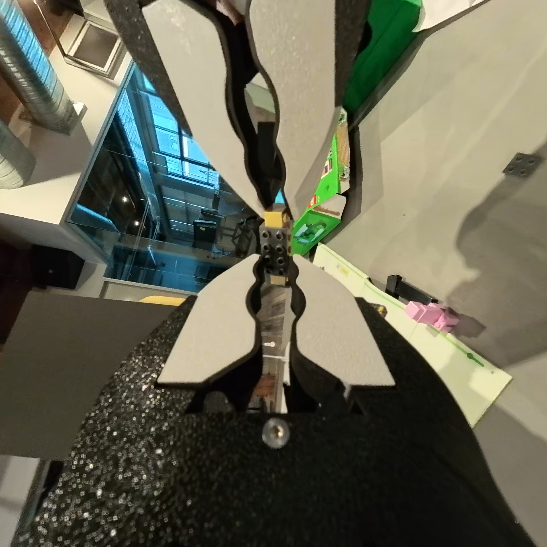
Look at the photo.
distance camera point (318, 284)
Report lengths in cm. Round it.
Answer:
10
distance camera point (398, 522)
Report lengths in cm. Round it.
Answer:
4
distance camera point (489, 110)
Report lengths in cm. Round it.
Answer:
22
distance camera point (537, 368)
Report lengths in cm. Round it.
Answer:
16
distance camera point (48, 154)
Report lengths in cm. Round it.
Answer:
244
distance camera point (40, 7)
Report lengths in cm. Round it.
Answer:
237
